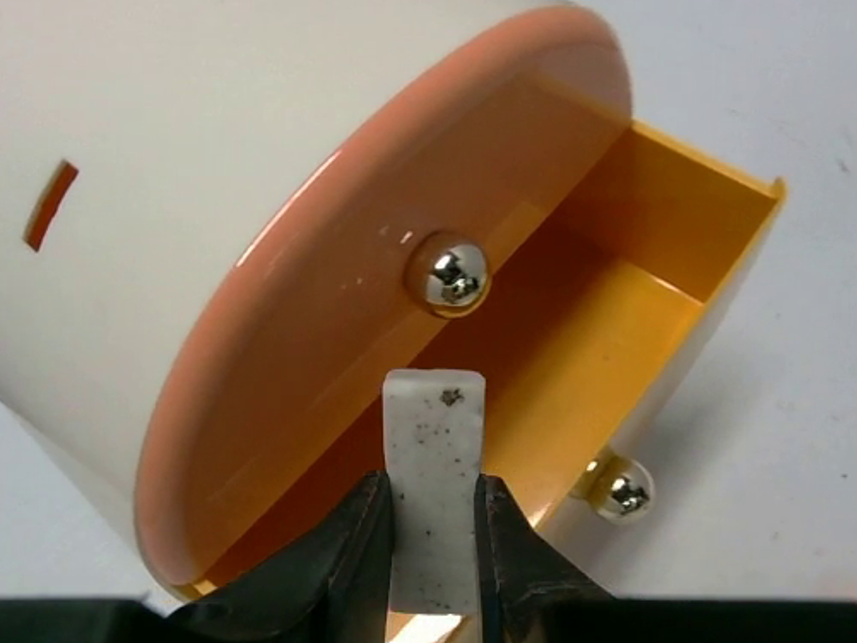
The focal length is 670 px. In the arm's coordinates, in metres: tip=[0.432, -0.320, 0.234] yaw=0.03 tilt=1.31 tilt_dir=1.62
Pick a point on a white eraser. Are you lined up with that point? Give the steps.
White eraser: pixel (431, 404)
Spot straight below the gripper: (435, 490)
Offset right in the image ~ 0.000 m
Offset up in the image ~ 0.013 m
Image right, in the arm's axes = (cos(yaw), sin(yaw)) = (cos(0.03), sin(0.03)) = (1.000, 0.030)
Image up, in the arm's axes = (-sin(yaw), cos(yaw)) = (-0.030, 1.000)
Move = offset right * image right + offset up * image up = 0.000 * (1.000, 0.030) + 0.013 * (-0.030, 1.000) = (0.000, 0.013) m
New position = tip + move = (0.432, -0.320) + (0.000, 0.013) = (0.432, -0.307) m
Distance to move = sqrt(0.000**2 + 0.013**2) = 0.013 m
Lined up (within 0.02 m)? 0.013 < 0.02, so yes
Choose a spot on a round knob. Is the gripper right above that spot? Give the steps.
Round knob: pixel (447, 271)
Spot straight below the gripper: (435, 490)
Offset right in the image ~ 0.002 m
Offset up in the image ~ 0.059 m
Image right, in the arm's axes = (cos(yaw), sin(yaw)) = (cos(0.03), sin(0.03)) = (1.000, 0.030)
Image up, in the arm's axes = (-sin(yaw), cos(yaw)) = (-0.030, 1.000)
Move = offset right * image right + offset up * image up = 0.002 * (1.000, 0.030) + 0.059 * (-0.030, 1.000) = (0.000, 0.059) m
New position = tip + move = (0.432, -0.320) + (0.000, 0.059) = (0.432, -0.261) m
Distance to move = sqrt(0.000**2 + 0.059**2) = 0.059 m
Lined up (within 0.02 m)? 0.059 >= 0.02, so no
